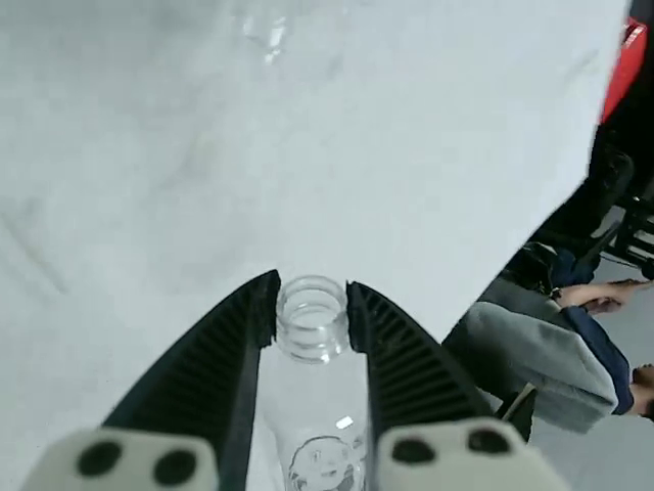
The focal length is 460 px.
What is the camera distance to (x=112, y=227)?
6.52 inches

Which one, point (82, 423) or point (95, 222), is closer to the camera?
point (95, 222)

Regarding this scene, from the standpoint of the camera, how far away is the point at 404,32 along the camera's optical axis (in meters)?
0.232

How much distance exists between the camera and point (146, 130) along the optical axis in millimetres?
157

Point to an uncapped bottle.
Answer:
(320,413)

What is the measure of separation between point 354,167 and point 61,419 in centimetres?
18.0

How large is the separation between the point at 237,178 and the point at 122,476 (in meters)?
0.143

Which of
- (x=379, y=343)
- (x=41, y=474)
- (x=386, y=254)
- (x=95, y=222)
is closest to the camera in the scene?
(x=41, y=474)

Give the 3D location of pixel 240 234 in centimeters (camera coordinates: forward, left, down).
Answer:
(21.5, 4.4, -0.5)

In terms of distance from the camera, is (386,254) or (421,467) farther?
(386,254)

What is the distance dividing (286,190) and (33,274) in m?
0.110

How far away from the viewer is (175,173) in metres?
0.174

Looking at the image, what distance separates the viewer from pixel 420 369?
10.1 centimetres

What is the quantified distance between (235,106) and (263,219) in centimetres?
5.9

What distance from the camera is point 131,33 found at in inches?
5.48

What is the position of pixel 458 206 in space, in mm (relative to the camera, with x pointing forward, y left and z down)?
(392, -104, -34)

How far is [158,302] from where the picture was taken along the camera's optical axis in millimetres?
198

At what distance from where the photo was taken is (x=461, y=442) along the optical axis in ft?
0.255
